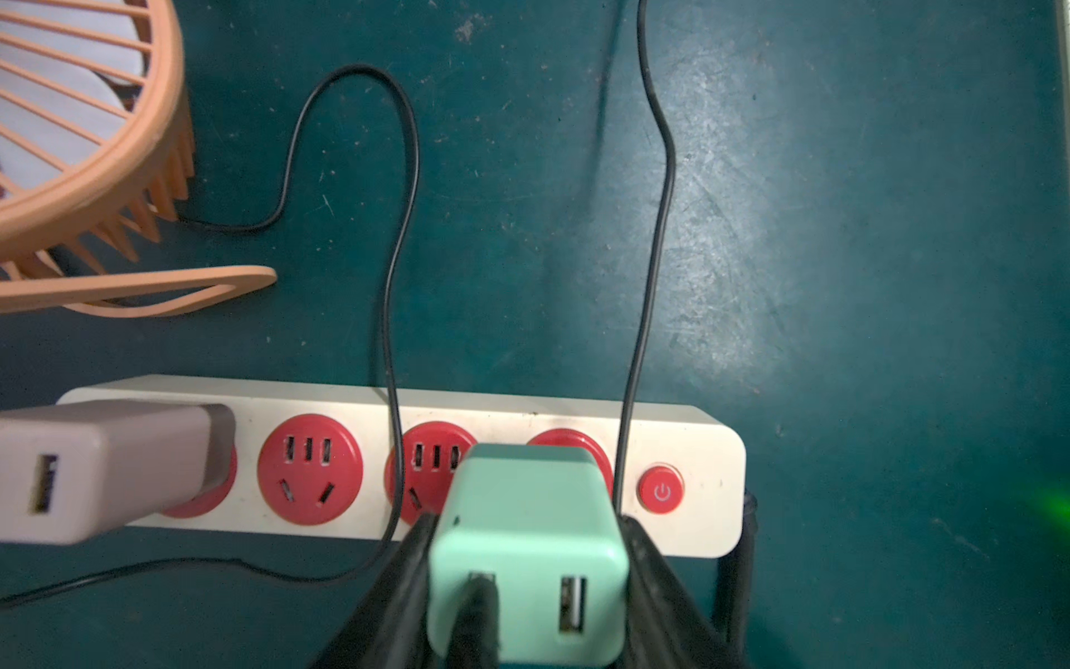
<question>Jaw opening for the red switch?
A: 3.6 cm
B: 1.7 cm
C: 7.9 cm</question>
<answer>B</answer>
<question>Along the viewing direction, how far away is the mint-green adapter at <527, 578>?
A: 1.6 cm
B: 3.4 cm
C: 15.7 cm
D: 7.3 cm</question>
<answer>D</answer>
<question>Given the red switch and the taupe adapter at <98, 469>, return the one closer to the camera.
A: the taupe adapter
B: the red switch</question>
<answer>A</answer>
